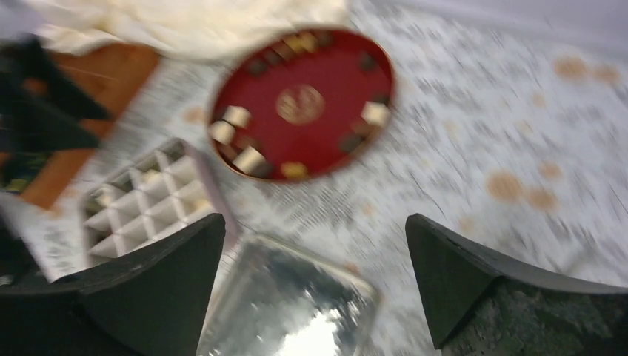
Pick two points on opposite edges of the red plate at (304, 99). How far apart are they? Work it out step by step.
Physical span ≈ 29.3 cm
Edge pixels: (217, 153), (388, 60)
Span in pixels = √((388 - 217)² + (153 - 60)²) = 195 px
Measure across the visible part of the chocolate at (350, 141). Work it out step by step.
Physical span ≈ 3.2 cm
Edge pixels: (342, 151), (358, 134)
Span in pixels = √((358 - 342)² + (151 - 134)²) = 23 px
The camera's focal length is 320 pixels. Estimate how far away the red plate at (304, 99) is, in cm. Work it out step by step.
Distance = focal length × physical span / span in pixels = 320 × 29.3 / 195 = 48.1 cm
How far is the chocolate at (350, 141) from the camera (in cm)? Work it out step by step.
Distance = focal length × physical span / span in pixels = 320 × 3.2 / 23 = 44.5 cm
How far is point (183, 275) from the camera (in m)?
0.10
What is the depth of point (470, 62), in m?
0.47
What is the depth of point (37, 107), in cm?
34.3
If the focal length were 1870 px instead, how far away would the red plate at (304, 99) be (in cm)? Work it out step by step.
Distance = focal length × physical span / span in pixels = 1870 × 29.3 / 195 = 281.0 cm
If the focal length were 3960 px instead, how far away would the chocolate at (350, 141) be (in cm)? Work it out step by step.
Distance = focal length × physical span / span in pixels = 3960 × 3.2 / 23 = 551.0 cm
